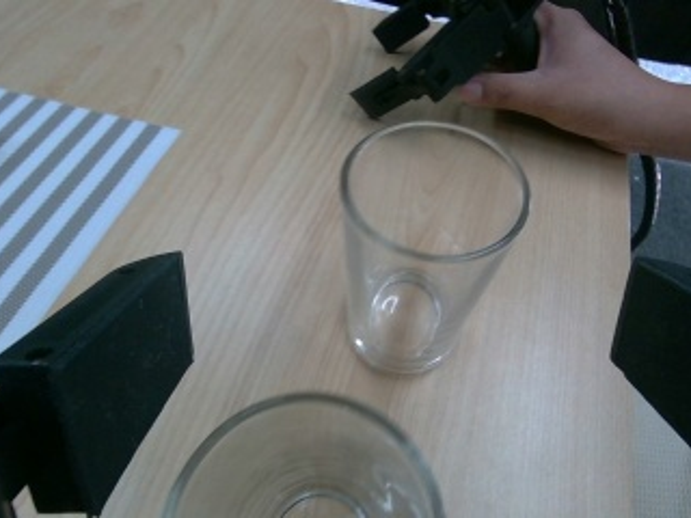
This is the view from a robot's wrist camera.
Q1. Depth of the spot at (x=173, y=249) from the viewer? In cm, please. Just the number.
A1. 27.2

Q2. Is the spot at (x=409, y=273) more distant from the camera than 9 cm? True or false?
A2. true

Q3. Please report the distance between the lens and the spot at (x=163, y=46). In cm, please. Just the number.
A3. 37.6

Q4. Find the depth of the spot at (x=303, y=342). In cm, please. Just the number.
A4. 24.2

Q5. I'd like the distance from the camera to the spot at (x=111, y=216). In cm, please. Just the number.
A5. 28.4

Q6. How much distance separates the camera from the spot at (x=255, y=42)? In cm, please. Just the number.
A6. 38.2

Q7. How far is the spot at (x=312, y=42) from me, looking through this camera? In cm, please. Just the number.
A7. 38.3

